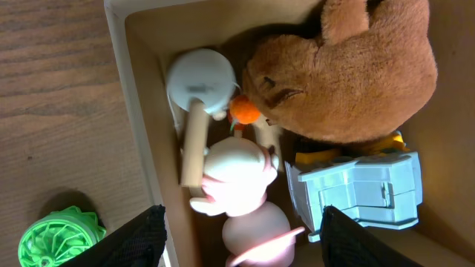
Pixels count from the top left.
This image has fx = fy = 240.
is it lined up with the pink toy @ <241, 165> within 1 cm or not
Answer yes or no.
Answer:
no
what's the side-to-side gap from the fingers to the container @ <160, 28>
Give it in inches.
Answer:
left by 1.6 in
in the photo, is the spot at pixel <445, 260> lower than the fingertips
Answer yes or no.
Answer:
yes
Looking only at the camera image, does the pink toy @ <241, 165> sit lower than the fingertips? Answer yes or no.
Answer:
no
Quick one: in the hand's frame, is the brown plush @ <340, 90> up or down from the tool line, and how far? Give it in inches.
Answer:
up by 1.4 in
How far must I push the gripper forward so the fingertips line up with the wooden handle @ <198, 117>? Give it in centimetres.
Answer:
about 9.3 cm
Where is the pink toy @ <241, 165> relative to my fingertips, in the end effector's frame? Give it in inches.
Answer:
right by 0.1 in, down by 0.8 in and forward by 2.7 in
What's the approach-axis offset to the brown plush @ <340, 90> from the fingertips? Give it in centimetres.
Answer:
about 6.2 cm
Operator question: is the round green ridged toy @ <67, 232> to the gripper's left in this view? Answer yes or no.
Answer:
yes
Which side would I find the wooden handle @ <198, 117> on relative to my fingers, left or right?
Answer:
left
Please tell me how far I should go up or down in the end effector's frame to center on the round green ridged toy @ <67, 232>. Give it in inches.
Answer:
down by 2.7 in
